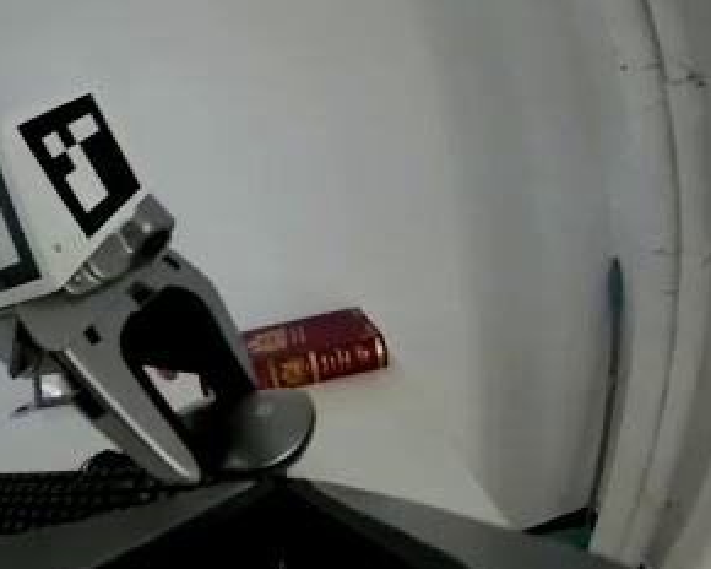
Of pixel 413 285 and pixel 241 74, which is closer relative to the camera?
pixel 241 74

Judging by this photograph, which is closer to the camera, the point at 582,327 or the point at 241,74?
the point at 241,74

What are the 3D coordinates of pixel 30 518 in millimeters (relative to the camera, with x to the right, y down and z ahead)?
(-316, 237, 242)

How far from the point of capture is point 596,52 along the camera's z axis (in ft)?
2.126

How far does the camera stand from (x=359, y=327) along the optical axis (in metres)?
0.578

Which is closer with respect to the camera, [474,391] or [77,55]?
[77,55]

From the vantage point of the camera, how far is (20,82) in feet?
1.594

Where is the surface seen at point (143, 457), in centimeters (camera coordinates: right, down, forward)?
(-10.1, 8.5, 15.0)

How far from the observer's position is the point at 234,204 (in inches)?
24.35

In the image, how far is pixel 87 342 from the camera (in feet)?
0.447

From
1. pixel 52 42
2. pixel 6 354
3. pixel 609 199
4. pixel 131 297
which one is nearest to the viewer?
pixel 6 354

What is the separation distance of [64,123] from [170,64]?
0.578 metres

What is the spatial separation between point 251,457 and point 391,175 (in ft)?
1.885

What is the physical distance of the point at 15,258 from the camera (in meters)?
0.100

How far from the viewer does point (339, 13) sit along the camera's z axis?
0.586 metres

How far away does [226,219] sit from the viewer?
0.621m

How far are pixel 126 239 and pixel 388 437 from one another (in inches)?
12.77

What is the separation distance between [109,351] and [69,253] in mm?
55

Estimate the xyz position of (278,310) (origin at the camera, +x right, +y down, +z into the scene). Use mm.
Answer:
(-141, 47, 669)

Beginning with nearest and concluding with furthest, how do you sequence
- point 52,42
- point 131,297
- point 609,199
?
point 131,297
point 52,42
point 609,199

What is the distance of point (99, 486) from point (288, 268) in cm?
45.8

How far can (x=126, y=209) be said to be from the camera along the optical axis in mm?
148

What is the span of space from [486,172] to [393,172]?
0.598ft
